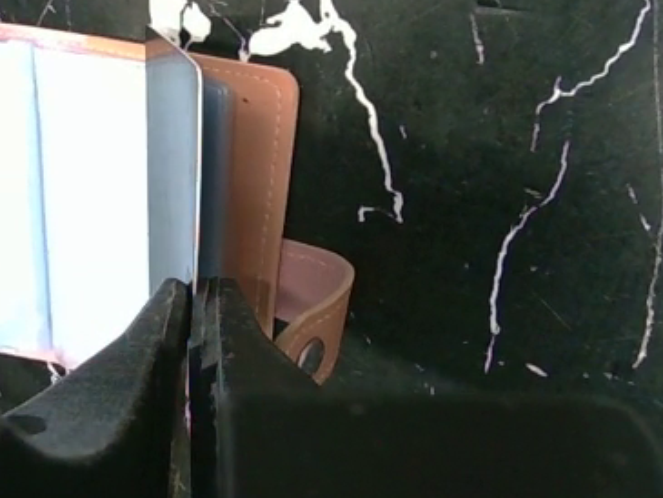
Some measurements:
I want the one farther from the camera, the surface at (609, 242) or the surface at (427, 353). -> The surface at (427, 353).
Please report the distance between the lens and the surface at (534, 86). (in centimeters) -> About 13.9 cm.
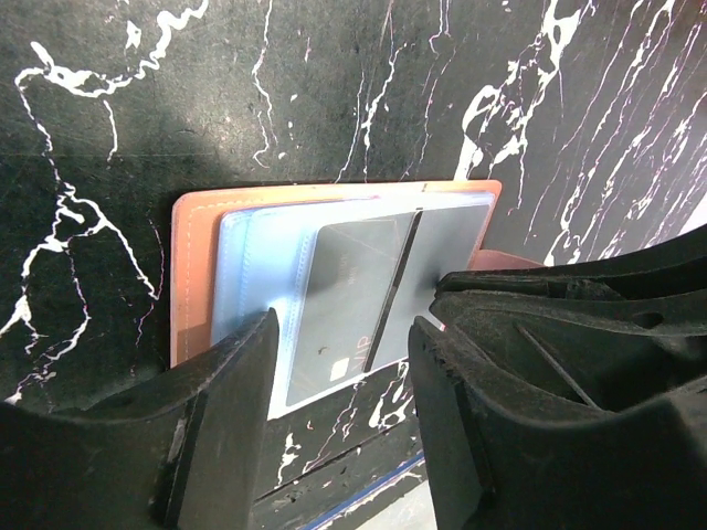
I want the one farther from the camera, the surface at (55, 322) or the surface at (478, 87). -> The surface at (478, 87).
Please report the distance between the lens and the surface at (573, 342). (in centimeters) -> About 16.4 cm.
